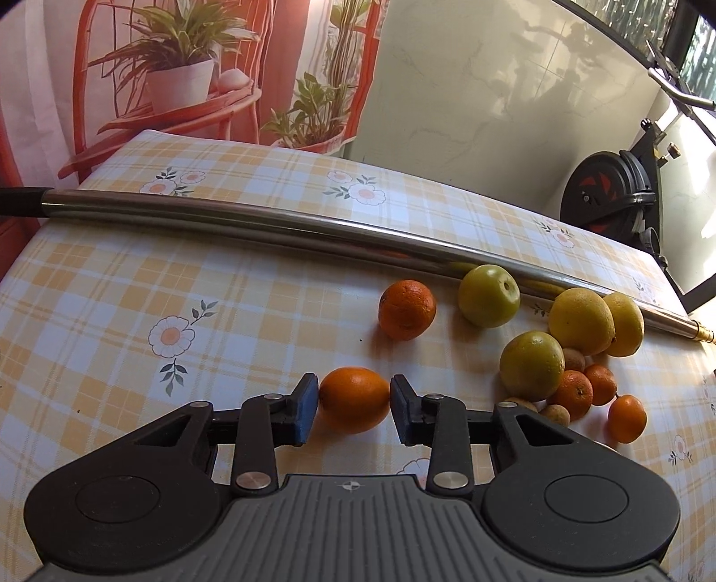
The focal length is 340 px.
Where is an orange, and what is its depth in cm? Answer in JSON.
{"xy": [353, 398], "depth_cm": 13.8}
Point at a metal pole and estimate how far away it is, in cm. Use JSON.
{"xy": [277, 226], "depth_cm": 24.2}
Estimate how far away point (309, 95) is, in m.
0.761
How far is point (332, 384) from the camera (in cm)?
14.3
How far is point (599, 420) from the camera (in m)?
0.209
